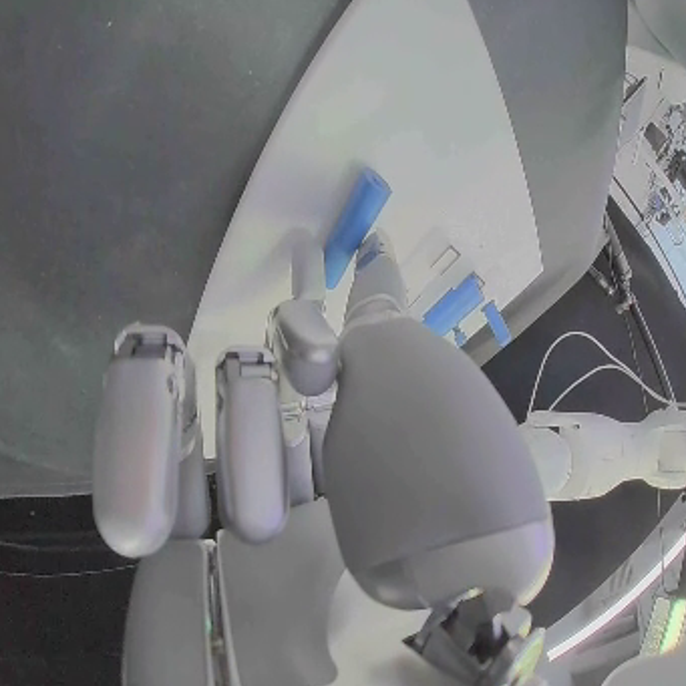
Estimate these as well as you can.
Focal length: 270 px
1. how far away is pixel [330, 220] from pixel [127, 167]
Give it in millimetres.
It comes to 86 millimetres.
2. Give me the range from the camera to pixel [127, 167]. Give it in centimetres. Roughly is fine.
7 centimetres from the camera.
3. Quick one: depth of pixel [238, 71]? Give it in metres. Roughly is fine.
About 0.06 metres.
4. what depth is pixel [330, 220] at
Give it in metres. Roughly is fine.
0.12 metres from the camera.
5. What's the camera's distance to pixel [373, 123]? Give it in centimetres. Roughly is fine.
About 9 centimetres from the camera.
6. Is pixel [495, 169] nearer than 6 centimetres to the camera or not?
No.
